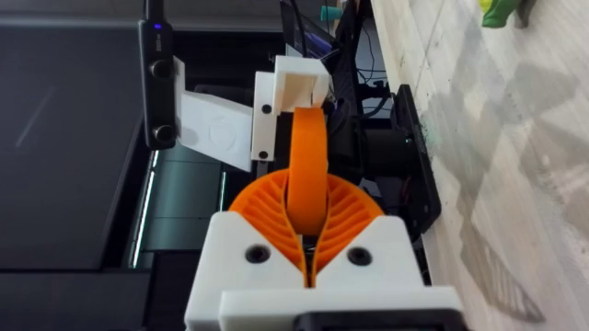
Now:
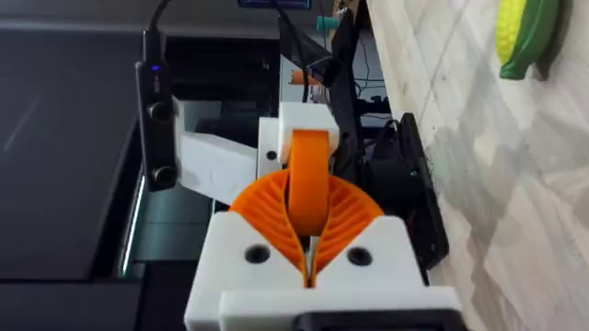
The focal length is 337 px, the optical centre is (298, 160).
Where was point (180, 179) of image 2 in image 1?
[180, 139]
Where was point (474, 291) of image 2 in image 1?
[462, 246]
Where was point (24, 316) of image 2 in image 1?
[38, 303]
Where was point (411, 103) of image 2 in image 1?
[408, 75]
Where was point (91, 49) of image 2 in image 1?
[99, 44]
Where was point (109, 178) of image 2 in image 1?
[117, 171]
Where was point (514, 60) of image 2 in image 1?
[495, 7]
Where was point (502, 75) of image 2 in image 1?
[483, 24]
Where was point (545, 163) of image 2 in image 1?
[525, 108]
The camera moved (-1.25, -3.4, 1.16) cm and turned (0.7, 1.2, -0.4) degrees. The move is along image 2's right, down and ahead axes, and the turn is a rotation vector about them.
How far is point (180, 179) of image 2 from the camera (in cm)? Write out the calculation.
Match in image 1: (180, 139)
Lens distortion: small
With the camera's turn undone = (180, 139) rotated by (-0.7, -1.2, 0.4) degrees = (172, 142)
Shift in y = 142 - 179 = -37 px
Pixels from centre = 142 - 160 = -18 px
Depth = (focal length * move down - pixels from centre * move ahead) / shift = (337 * (-3.4) - (-18) * 1.16) / (-37) = (-1145.8 - (-20.88)) / (-37) = -1124.92 / (-37) = 30.4 cm
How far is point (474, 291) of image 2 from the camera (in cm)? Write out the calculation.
Match in image 1: (462, 246)
Lens distortion: small
With the camera's turn undone = (462, 246) rotated by (-0.7, -1.2, 0.4) degrees = (453, 251)
Shift in y = 251 - 291 = -40 px
Pixels from centre = 251 - 160 = 91 px
Depth = (focal length * move down - pixels from centre * move ahead) / shift = (337 * (-3.4) - 91 * 1.16) / (-40) = (-1145.8 - 105.56) / (-40) = -1251.36 / (-40) = 31.3 cm
